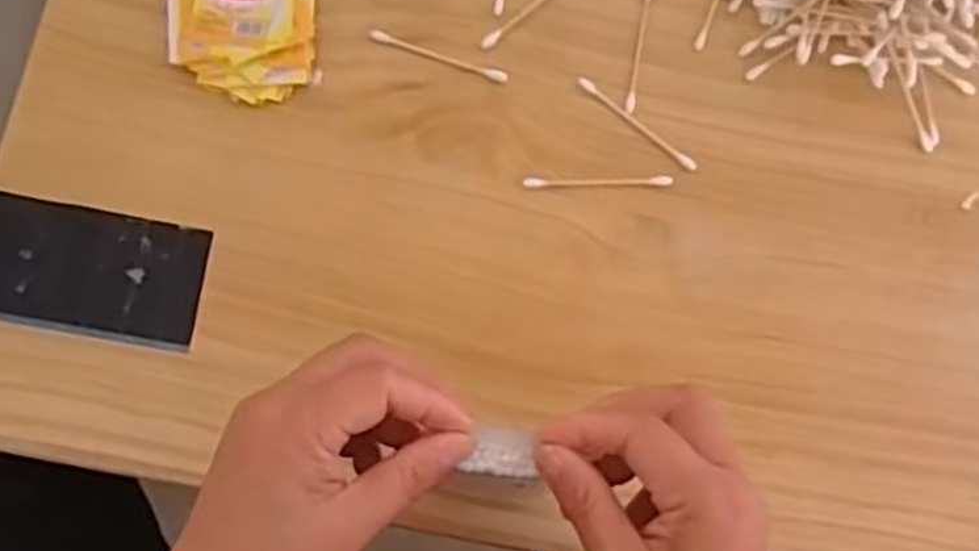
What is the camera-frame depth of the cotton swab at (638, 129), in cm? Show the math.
Edges: (578, 78), (696, 170)
Real size across the line of sight: about 7.4 cm
Size in the image = sqrt((696 - 578)^2 + (170 - 78)^2) = 150 px
Focal length: about 940 px
Distance = focal length * real size / size in the image = 940 * 7.4 / 150 = 46.4 cm
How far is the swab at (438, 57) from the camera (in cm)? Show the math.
Edges: (369, 34), (506, 80)
Real size across the line of sight: about 7.1 cm
Size in the image = sqrt((506 - 369)^2 + (80 - 34)^2) = 145 px
Distance = focal length * real size / size in the image = 940 * 7.1 / 145 = 46.0 cm
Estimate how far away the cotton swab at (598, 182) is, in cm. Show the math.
Edges: (522, 185), (674, 181)
Real size across the line of sight: about 7.3 cm
Size in the image = sqrt((674 - 522)^2 + (185 - 181)^2) = 152 px
Distance = focal length * real size / size in the image = 940 * 7.3 / 152 = 45.1 cm
